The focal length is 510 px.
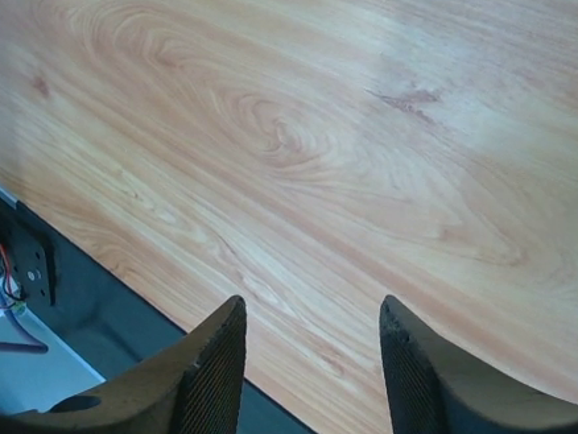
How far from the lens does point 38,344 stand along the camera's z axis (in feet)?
1.60

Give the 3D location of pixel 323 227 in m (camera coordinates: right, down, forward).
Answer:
(0.016, 0.005, 0.235)

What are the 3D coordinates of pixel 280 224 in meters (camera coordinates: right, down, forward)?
(-0.004, 0.004, 0.253)

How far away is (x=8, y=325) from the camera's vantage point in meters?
0.54

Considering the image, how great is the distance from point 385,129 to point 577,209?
7.4 centimetres

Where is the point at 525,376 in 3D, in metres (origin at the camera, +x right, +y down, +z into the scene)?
(0.095, 0.064, 0.196)

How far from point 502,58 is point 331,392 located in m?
0.19

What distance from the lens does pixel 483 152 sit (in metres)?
0.18

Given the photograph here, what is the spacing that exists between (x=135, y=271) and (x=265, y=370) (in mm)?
119

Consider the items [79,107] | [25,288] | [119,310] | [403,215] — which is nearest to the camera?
[403,215]

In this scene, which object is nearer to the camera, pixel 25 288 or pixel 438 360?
pixel 438 360

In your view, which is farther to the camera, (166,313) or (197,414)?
(166,313)

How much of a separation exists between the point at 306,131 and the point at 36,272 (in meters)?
0.31

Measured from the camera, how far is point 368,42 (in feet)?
0.62

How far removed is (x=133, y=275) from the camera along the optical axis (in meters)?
0.36

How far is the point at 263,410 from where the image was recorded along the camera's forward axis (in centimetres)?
31.8

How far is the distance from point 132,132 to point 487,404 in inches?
10.55

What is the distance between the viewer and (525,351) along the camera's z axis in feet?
0.63

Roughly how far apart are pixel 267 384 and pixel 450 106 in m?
0.20

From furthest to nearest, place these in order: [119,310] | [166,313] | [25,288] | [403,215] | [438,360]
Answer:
[25,288] > [119,310] > [166,313] > [403,215] > [438,360]

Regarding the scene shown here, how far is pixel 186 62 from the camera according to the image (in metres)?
0.25

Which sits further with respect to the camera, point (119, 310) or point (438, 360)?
point (119, 310)

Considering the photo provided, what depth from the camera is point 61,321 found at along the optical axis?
453mm
